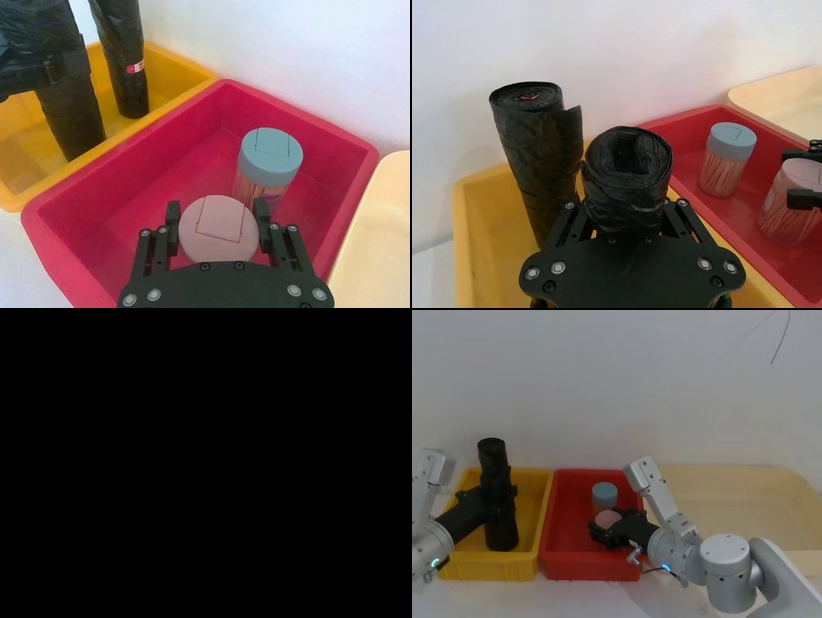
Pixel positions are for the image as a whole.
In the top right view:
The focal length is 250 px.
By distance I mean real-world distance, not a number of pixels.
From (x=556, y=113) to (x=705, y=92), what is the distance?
0.945ft

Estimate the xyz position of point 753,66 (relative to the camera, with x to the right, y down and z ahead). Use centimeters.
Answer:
(21.9, -13.5, 40.4)

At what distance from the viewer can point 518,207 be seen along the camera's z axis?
0.268 metres

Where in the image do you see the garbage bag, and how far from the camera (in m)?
(628, 161), 0.134 m

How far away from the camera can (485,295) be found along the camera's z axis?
18.3 centimetres

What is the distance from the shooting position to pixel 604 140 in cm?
13.6

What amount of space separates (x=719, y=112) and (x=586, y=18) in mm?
227

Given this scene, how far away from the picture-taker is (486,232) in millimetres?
255

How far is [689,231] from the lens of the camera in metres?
0.136

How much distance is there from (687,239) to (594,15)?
0.222m

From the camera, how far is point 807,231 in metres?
0.239

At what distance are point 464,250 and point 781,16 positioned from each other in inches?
19.39

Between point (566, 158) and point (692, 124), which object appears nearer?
point (566, 158)

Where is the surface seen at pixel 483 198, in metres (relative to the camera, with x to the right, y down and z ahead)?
(-0.131, 0.047, 0.246)

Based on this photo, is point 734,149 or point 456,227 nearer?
point 456,227

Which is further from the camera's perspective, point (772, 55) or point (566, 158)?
point (772, 55)

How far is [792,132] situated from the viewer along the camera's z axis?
29.9 centimetres

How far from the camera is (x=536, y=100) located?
0.160 m
